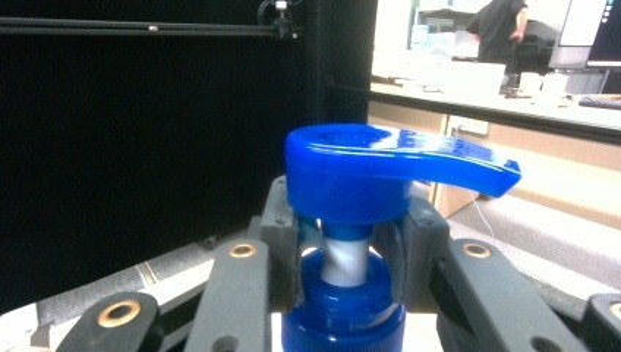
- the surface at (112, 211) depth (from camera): 115cm
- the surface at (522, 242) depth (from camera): 168cm
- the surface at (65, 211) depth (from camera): 106cm
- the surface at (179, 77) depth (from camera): 114cm
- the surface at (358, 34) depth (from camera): 126cm
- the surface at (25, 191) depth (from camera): 98cm
